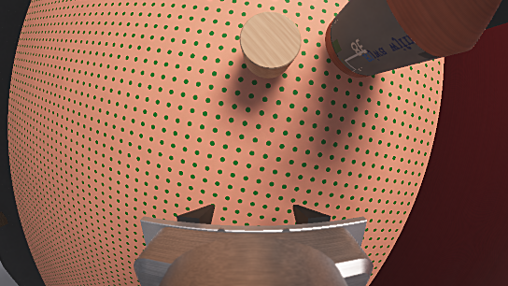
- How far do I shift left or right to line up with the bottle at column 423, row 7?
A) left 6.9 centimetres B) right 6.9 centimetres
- B
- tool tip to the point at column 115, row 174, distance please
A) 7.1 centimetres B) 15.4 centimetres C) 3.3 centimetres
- B
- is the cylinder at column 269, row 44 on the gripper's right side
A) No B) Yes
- B
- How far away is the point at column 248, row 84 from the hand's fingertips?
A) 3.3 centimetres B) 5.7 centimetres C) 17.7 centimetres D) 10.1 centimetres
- D
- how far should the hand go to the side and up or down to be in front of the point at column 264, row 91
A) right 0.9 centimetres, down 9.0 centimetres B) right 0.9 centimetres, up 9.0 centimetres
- B
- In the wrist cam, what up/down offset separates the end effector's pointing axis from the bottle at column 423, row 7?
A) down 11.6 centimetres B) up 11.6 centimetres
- B
